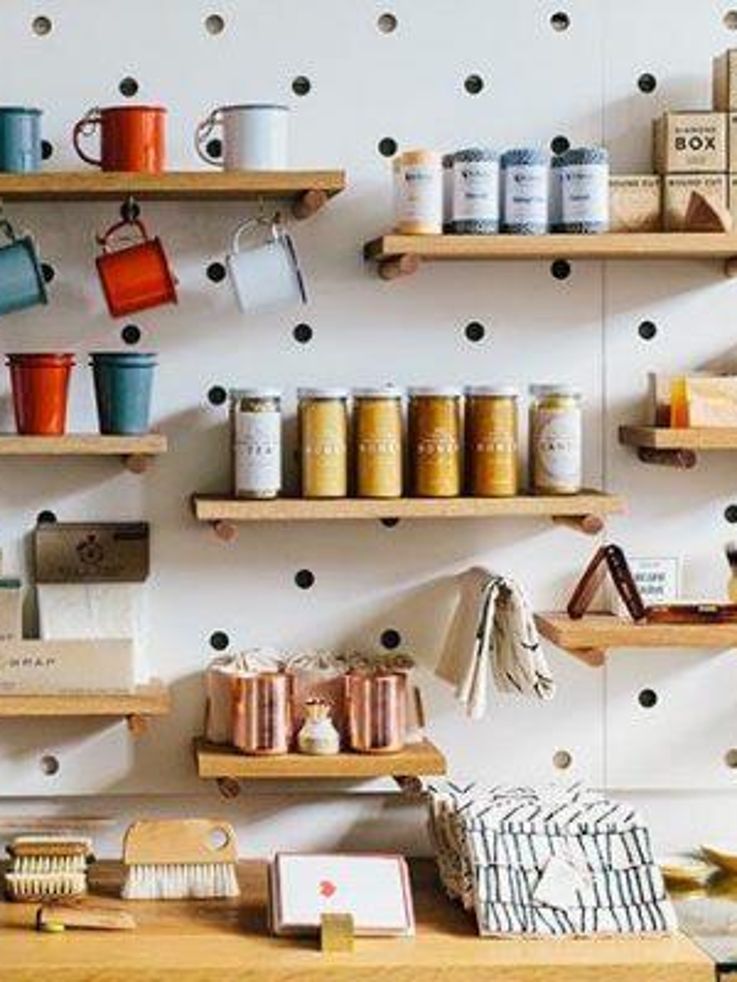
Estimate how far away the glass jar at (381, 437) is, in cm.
249.8
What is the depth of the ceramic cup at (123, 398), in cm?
247.7
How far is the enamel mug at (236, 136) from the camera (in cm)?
245.7
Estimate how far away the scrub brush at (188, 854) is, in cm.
248.0
